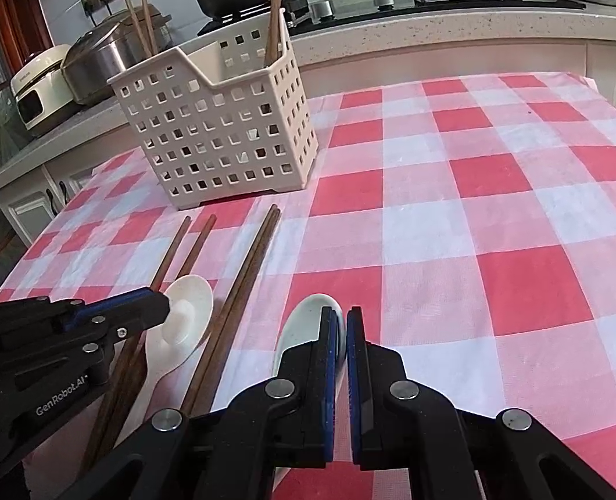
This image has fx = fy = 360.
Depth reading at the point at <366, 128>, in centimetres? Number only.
36.3

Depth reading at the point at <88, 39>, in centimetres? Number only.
66.3

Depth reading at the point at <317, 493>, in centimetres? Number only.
12.3

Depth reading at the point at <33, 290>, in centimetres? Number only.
32.4

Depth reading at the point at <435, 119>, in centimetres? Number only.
34.1

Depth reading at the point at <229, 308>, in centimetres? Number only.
21.7

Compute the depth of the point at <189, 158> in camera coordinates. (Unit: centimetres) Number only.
29.7

